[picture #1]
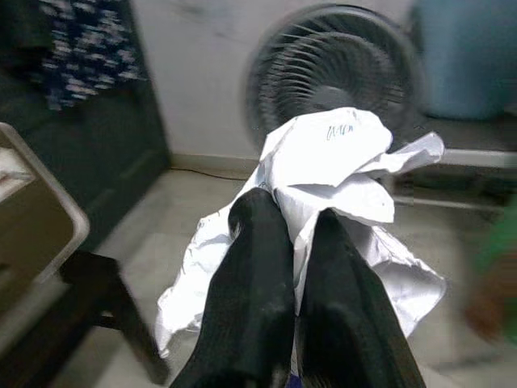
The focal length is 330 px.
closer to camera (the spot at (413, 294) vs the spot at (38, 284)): The spot at (413, 294)
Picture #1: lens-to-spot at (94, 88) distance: 107.7 cm
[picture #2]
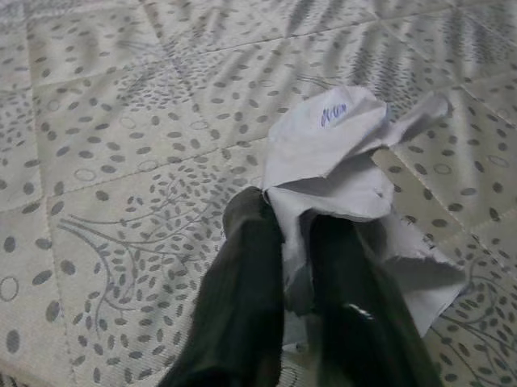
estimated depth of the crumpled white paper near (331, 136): 9.8 cm
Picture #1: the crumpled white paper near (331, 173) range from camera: 8.6 cm
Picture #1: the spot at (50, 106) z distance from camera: 93.8 cm
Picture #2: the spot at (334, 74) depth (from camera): 24.8 cm
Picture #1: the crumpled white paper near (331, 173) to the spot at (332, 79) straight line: 41.4 cm
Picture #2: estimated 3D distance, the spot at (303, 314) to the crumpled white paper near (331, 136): 5.3 cm
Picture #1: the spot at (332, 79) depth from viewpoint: 46.2 cm
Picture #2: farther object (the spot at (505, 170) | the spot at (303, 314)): The spot at (505, 170)
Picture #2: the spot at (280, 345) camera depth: 6.3 cm
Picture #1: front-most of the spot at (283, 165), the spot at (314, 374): The spot at (314, 374)
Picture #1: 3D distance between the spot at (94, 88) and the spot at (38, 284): 81.3 cm
